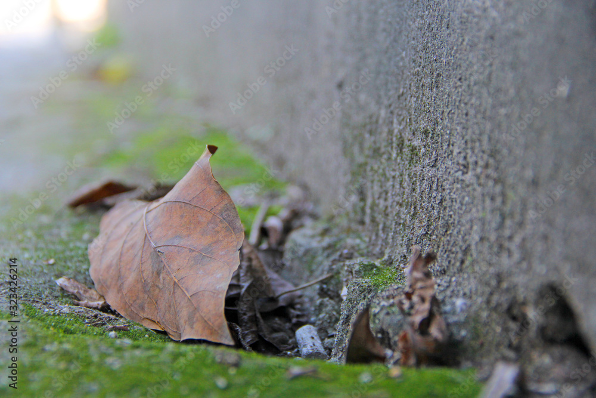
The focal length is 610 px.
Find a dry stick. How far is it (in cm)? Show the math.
Location: (305, 285)
Endpoints: (273, 298), (332, 274)
Size in the image = sqrt((332 - 273)**2 + (298 - 274)**2) = 64 px
Actual size ~ 2.9 cm
Depth = focal length * actual size / size in the image = 610 * 2.9 / 64 = 27.6 cm
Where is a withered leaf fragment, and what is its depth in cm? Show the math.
Location: (171, 256)
Endpoints: (149, 326), (208, 145)
Size in the image = sqrt((208 - 149)**2 + (326 - 145)**2) = 190 px
Actual size ~ 7.7 cm
Depth = focal length * actual size / size in the image = 610 * 7.7 / 190 = 24.7 cm
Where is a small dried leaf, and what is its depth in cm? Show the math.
Location: (421, 314)
Endpoints: (418, 247), (421, 364)
Size in the image = sqrt((421 - 418)**2 + (364 - 247)**2) = 117 px
Actual size ~ 4.0 cm
Depth = focal length * actual size / size in the image = 610 * 4.0 / 117 = 20.9 cm
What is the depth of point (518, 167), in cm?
19.0
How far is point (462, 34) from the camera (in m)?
0.214
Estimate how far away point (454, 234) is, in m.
0.217
